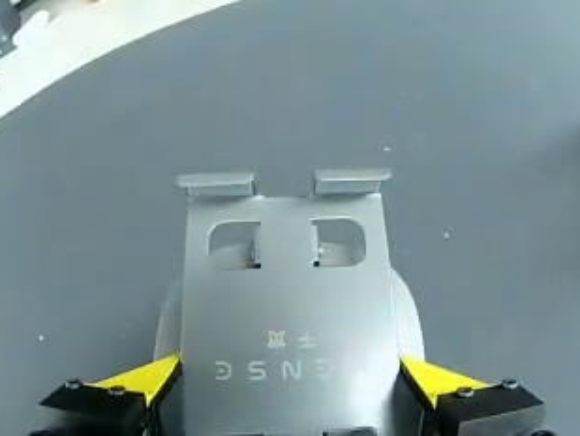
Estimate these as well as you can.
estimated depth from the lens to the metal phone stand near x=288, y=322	10 centimetres
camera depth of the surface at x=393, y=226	24 centimetres
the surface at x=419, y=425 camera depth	8 centimetres
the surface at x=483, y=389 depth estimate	8 centimetres
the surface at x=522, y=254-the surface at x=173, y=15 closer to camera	The surface at x=522, y=254
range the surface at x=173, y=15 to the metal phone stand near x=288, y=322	175 centimetres
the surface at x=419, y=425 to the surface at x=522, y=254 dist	19 centimetres
